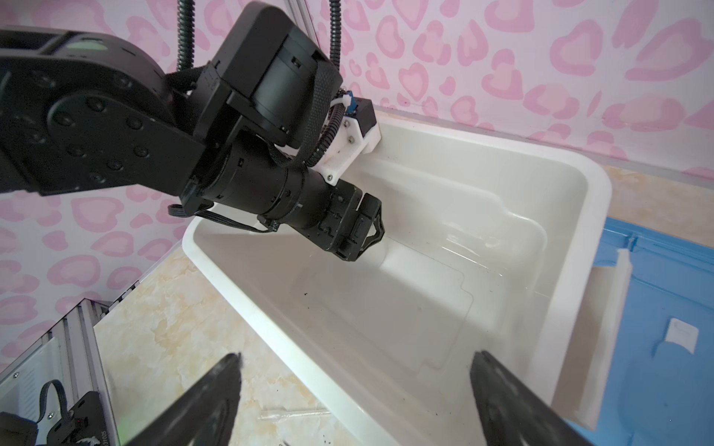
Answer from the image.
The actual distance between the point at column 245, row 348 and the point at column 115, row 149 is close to 0.32 meters.
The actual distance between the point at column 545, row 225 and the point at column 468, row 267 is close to 0.12 meters.
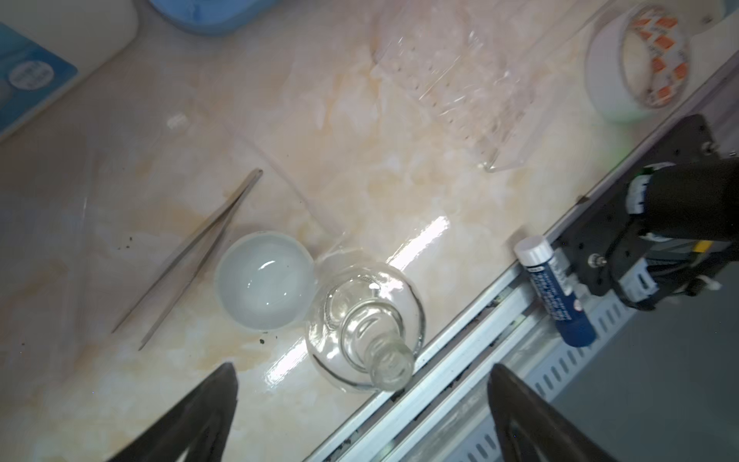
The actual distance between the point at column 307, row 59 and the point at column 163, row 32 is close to 0.09 meters.
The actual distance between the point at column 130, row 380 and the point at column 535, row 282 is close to 0.32 meters.
